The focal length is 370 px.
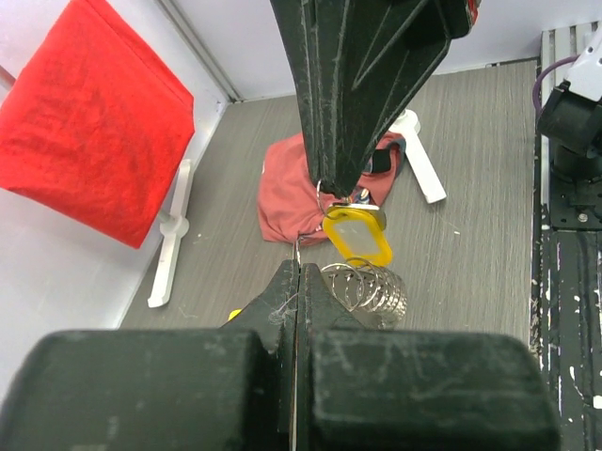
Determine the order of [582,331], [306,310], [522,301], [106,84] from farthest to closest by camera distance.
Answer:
[106,84], [522,301], [582,331], [306,310]

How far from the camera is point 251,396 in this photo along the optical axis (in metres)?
0.040

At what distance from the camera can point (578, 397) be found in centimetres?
39.0

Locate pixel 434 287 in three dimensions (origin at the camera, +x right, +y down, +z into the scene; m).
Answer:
(0.186, 0.084, 0.514)

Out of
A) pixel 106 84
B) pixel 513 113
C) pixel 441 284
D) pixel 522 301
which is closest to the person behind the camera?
pixel 522 301

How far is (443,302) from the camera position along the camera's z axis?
1.635 feet

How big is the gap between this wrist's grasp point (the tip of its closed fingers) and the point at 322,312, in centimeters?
5.9

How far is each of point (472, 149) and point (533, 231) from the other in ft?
0.560

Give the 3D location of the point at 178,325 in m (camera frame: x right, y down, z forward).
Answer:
(-0.225, 0.180, 0.671)

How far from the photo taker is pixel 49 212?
24.97 inches

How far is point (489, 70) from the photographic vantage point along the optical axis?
0.668 meters

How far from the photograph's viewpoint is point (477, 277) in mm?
496

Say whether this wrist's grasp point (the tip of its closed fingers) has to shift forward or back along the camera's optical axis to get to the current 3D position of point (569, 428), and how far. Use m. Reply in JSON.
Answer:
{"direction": "forward", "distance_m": 0.232}

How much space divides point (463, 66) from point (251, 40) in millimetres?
468

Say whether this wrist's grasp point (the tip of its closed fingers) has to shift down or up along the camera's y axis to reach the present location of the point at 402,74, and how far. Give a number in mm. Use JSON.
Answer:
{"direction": "up", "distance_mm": 79}

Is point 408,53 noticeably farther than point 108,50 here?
No

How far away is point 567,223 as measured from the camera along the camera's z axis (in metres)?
0.476

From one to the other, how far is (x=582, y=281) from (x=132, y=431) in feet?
1.794

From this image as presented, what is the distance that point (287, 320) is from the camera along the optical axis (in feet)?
0.281

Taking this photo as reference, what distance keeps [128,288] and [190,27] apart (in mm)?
613

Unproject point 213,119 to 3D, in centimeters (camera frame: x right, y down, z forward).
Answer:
(-23.0, -28.0, 95.8)

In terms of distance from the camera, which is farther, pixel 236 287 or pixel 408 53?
pixel 236 287

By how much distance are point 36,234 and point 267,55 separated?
24.11 inches

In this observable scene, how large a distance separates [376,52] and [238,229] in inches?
24.40

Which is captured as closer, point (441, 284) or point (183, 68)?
point (441, 284)

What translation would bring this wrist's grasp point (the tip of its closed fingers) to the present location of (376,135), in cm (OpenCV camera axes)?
(3.1, -5.2, -0.8)

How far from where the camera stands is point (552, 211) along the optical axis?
0.491 m
